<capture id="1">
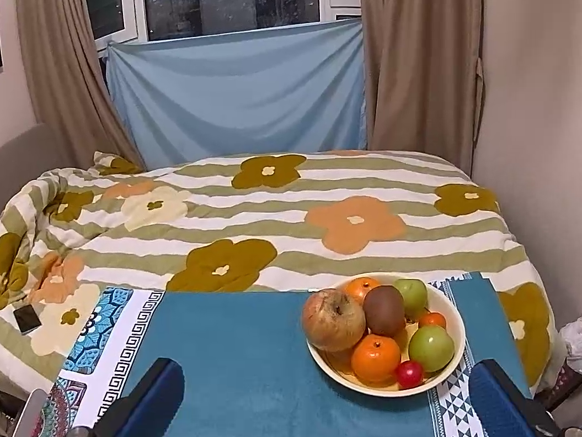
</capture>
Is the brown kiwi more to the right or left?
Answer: right
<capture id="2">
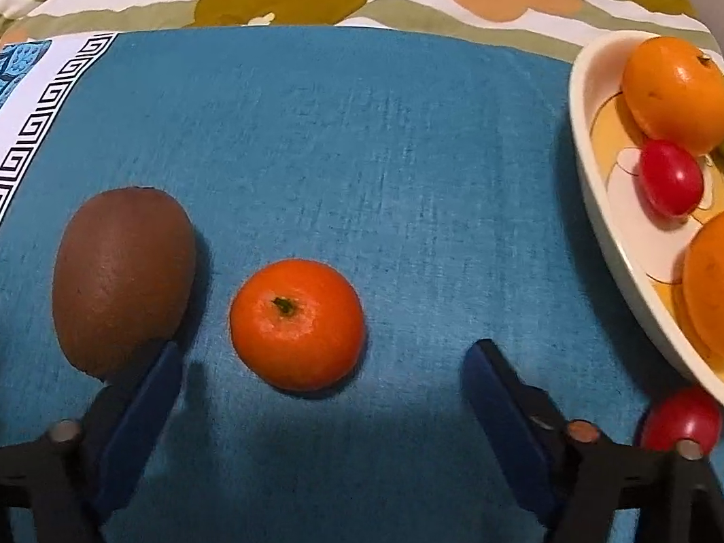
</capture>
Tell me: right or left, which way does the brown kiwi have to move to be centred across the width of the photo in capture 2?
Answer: right
